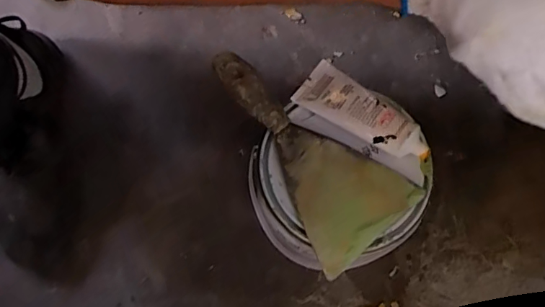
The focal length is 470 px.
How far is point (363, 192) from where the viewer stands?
1.354ft

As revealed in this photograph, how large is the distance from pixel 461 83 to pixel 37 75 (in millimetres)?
511

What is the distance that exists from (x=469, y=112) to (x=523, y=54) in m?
0.37

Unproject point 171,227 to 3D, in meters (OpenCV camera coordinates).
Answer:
(-0.122, 0.089, 0.573)

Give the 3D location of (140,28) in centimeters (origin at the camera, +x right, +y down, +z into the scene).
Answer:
(-17.6, -16.6, 62.9)

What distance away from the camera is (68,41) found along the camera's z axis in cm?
63.8

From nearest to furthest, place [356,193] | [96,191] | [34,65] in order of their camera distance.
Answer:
[356,193], [34,65], [96,191]

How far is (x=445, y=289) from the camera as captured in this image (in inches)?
21.37

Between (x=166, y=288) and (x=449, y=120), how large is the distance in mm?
402

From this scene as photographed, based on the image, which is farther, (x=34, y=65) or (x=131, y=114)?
(x=131, y=114)

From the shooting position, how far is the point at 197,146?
59.3 cm

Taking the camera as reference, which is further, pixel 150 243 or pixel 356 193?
pixel 150 243

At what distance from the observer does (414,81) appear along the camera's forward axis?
610 millimetres

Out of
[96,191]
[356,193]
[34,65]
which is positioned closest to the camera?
[356,193]

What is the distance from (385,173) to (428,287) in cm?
20.4

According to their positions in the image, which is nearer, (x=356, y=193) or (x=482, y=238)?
(x=356, y=193)

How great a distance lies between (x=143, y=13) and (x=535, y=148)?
53.3cm

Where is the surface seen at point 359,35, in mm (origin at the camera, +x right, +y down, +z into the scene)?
(116, -157, 632)

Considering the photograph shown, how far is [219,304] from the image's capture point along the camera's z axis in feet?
1.78

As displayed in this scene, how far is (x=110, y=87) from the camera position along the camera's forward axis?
2.023ft

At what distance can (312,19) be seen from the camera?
0.63 metres

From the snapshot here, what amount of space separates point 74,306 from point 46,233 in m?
0.09

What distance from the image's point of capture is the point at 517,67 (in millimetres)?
257
